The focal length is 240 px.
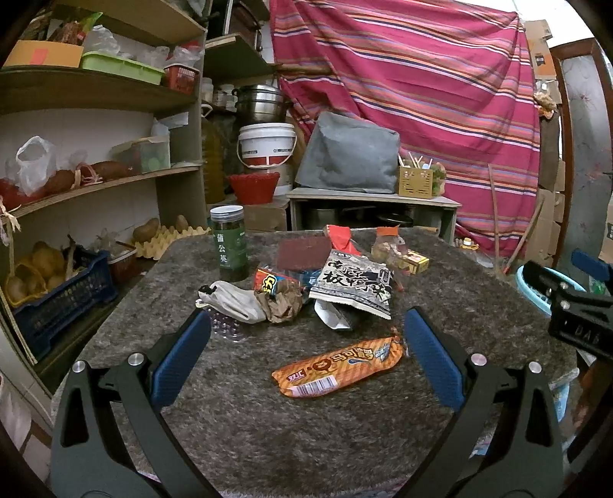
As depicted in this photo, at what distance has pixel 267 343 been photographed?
10.33 inches

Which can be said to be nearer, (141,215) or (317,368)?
(317,368)

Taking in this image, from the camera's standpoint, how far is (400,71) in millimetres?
1004

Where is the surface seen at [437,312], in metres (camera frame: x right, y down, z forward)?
(0.189, 0.099, 0.294)

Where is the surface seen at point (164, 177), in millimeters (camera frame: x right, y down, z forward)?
(-623, -291, 878)

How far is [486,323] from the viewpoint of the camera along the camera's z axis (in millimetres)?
250

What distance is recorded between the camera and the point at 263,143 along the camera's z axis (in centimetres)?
106.2

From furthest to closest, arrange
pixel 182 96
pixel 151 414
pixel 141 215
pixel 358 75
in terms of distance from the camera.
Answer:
pixel 358 75 → pixel 141 215 → pixel 182 96 → pixel 151 414

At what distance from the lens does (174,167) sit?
32.26 inches

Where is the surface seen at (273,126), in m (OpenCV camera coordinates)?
(-0.159, -0.567, 1.038)

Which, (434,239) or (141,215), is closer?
(434,239)

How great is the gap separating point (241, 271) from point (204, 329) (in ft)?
1.043

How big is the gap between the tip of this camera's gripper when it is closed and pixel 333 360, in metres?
0.119

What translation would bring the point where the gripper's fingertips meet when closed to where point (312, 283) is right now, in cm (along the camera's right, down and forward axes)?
(0.7, 1.7, 17.6)

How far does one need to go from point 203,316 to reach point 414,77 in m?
1.489

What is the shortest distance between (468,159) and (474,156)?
2.18 inches

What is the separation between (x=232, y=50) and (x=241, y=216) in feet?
3.049

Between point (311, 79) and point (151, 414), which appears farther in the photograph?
point (311, 79)

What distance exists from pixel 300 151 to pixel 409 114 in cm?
66.8

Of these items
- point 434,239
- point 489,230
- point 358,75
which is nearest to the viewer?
point 434,239

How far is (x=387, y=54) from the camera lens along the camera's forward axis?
962 millimetres

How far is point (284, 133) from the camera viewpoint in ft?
3.520

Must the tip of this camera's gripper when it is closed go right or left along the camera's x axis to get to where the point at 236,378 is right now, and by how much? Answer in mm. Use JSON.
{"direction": "left", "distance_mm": 71}

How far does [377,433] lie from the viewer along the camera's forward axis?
14.4cm

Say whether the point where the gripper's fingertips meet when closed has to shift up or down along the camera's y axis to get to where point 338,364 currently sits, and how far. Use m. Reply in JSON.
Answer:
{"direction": "down", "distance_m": 0.080}

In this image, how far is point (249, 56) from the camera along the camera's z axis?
2.850ft

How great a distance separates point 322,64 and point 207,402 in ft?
4.901
